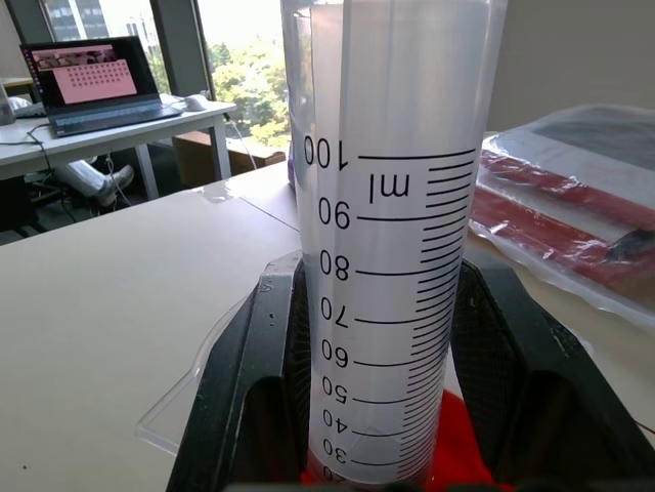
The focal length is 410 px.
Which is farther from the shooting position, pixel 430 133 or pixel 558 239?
pixel 558 239

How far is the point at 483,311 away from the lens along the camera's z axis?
7.1 cm

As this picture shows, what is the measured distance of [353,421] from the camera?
0.086m

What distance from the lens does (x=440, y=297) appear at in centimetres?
7.6

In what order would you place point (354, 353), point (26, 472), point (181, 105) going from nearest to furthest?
1. point (354, 353)
2. point (26, 472)
3. point (181, 105)

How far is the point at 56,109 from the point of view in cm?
103.5

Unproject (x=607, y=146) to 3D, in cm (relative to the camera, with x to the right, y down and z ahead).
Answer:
(26.2, -8.9, 36.8)

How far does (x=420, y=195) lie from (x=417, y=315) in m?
0.023

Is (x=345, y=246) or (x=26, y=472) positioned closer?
(x=345, y=246)

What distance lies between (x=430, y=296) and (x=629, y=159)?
0.370 m

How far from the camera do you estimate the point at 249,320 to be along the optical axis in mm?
71

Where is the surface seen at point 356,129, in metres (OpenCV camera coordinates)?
(0.005, -0.018, 0.062)

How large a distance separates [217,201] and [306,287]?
1.500 ft

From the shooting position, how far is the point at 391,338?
76 millimetres

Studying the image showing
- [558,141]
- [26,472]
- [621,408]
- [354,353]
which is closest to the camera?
[621,408]

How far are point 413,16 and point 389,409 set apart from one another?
0.234ft

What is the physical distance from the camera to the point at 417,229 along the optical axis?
67 mm

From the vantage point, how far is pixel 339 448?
90mm

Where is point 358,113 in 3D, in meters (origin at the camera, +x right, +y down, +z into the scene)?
(0.006, -0.020, 0.061)

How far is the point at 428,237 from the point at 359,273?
0.52 inches

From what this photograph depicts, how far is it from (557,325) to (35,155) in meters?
1.081

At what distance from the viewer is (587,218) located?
0.989ft
